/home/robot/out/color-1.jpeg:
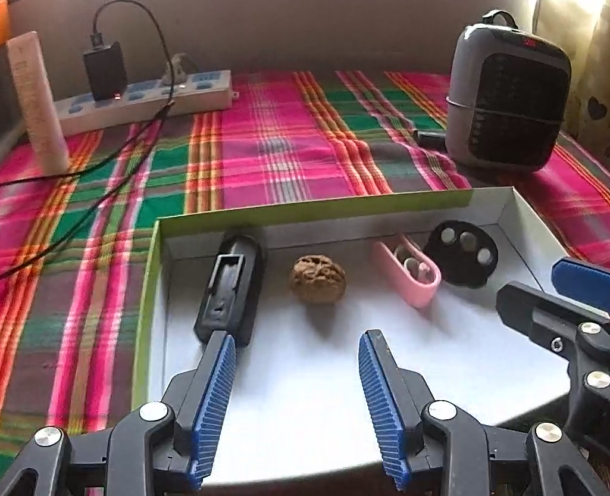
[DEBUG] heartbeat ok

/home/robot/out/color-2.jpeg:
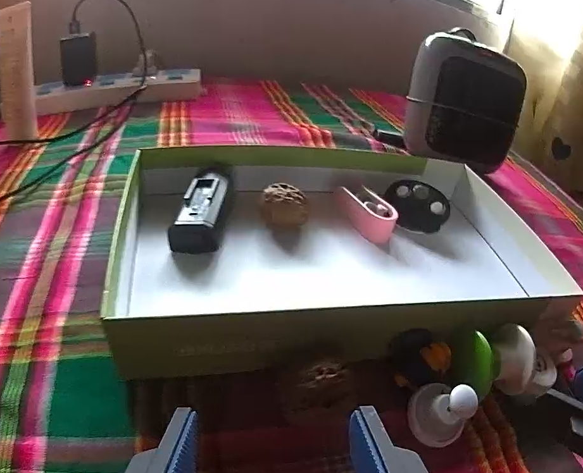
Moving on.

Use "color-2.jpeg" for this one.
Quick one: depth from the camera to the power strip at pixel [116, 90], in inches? 15.9 in
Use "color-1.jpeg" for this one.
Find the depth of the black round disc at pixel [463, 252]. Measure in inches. 8.1 in
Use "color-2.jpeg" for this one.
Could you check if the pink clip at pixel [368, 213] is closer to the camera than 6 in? no
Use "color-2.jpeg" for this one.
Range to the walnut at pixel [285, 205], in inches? 8.6 in
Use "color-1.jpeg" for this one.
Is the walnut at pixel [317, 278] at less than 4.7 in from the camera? no
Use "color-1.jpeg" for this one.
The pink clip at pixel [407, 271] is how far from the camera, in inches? 7.8 in
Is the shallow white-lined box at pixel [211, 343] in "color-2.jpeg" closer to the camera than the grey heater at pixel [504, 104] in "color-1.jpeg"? yes
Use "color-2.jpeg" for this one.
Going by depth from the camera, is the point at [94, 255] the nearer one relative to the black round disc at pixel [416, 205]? yes
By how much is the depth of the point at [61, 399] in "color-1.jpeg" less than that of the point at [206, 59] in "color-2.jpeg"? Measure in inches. 16.1 in
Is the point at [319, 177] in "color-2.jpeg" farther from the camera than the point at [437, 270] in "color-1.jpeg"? yes
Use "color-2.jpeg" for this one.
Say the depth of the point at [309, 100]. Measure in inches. 19.5 in
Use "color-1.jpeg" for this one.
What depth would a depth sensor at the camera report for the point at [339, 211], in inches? 8.7 in
